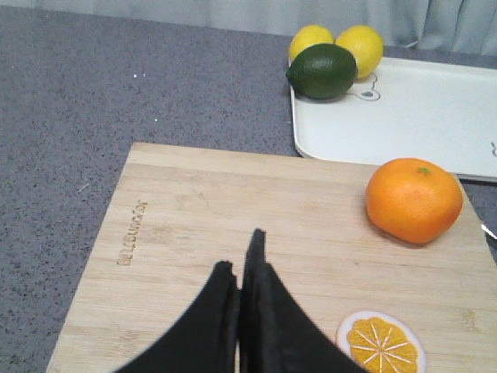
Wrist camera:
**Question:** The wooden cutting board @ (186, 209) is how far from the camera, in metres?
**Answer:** 0.374

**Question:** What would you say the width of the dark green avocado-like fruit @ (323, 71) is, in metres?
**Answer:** 0.080

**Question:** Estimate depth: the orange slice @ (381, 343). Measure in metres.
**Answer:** 0.297

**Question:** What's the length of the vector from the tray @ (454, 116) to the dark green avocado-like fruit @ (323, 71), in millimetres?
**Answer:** 187

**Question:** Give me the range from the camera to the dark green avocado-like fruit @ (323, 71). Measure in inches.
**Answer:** 20.5

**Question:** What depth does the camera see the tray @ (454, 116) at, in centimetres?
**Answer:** 56.6

